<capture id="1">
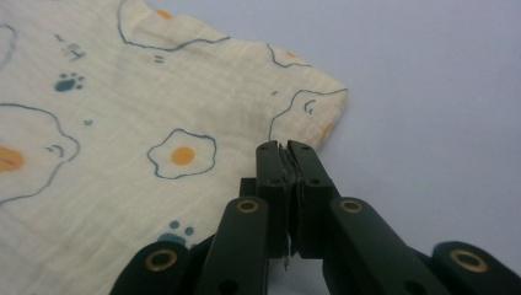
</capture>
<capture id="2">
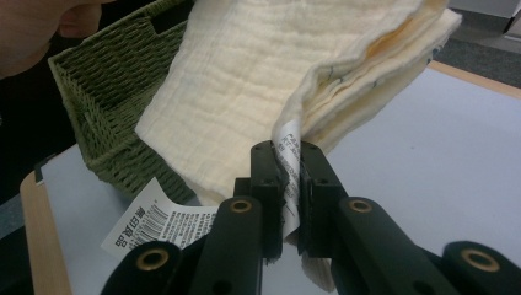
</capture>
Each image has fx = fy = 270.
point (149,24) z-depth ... 16.1 in
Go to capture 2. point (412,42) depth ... 4.7 in
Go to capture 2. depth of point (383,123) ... 12.7 in
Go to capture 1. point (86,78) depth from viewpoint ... 5.5 in
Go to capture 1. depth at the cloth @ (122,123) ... 4.8 in
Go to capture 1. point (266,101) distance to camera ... 4.8 in
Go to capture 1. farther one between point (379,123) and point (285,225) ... Point (379,123)
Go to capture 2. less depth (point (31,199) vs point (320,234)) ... Point (320,234)
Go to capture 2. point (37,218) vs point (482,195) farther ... Point (37,218)
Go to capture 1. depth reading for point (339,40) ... 6.5 in
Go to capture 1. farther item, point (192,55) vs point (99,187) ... Point (192,55)
